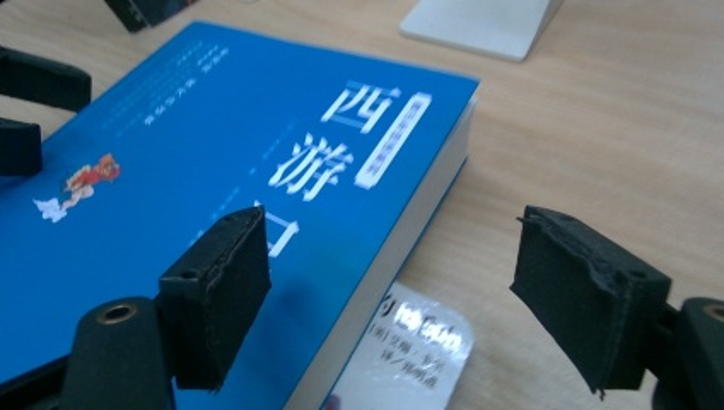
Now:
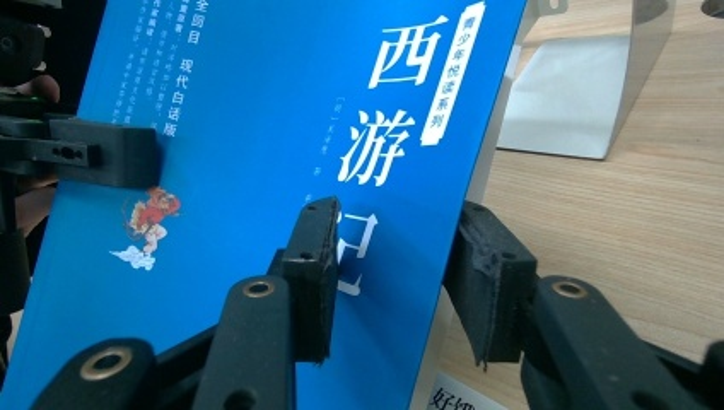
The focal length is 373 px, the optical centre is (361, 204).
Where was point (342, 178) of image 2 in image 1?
moved
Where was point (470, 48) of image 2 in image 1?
moved
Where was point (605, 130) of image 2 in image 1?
[528, 33]
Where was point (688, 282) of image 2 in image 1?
[580, 177]
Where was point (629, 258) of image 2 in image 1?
[534, 154]
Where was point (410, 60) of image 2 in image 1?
moved
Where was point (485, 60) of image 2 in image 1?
moved
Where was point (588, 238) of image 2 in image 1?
[499, 134]
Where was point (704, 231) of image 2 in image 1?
[599, 133]
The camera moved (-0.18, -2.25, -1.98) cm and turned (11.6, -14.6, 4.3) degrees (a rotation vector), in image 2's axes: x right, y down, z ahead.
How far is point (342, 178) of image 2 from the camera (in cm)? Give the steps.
Same point in image 1: it moved, so can't triangulate
Depth by eye ≈ 10.1 cm
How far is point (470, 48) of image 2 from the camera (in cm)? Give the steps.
Same point in image 1: it moved, so can't triangulate
Depth by eye ≈ 9.1 cm
